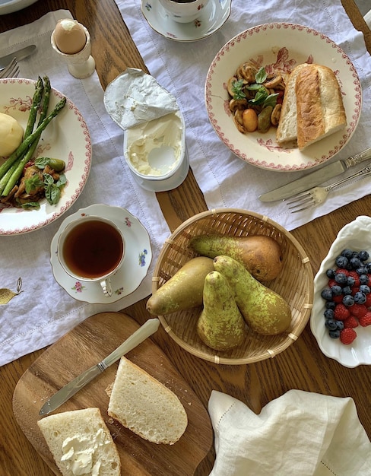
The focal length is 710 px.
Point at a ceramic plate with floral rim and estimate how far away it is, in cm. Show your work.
Position in the image: (281, 58)
Endpoints: (278, 23), (283, 170)
Apparent size = sqrt((283 - 278)^2 + (170 - 23)^2) = 147 px
Physical size: about 21.4 cm
Distance = focal length * physical size / apparent size = 710 * 21.4 / 147 = 103.4 cm
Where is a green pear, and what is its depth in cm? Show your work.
Position in the image: (244, 252)
Endpoints: (191, 239), (283, 262)
Apparent size = sqrt((283 - 191)^2 + (262 - 239)^2) = 95 px
Physical size: about 13.1 cm
Distance = focal length * physical size / apparent size = 710 * 13.1 / 95 = 97.9 cm
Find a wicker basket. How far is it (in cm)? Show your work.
Position in the image: (281, 284)
Endpoints: (178, 228), (296, 337)
Apparent size = sqrt((296 - 178)^2 + (337 - 228)^2) = 161 px
Physical size: about 22.8 cm
Distance = focal length * physical size / apparent size = 710 * 22.8 / 161 = 100.5 cm
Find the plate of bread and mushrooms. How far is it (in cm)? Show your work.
Position in the image: (283, 97)
Endpoints: (208, 71), (357, 122)
Apparent size = sqrt((357 - 208)^2 + (122 - 71)^2) = 157 px
Physical size: about 22.7 cm
Distance = focal length * physical size / apparent size = 710 * 22.7 / 157 = 102.7 cm
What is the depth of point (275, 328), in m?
0.956
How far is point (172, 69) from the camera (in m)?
1.061
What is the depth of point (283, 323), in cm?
95.6
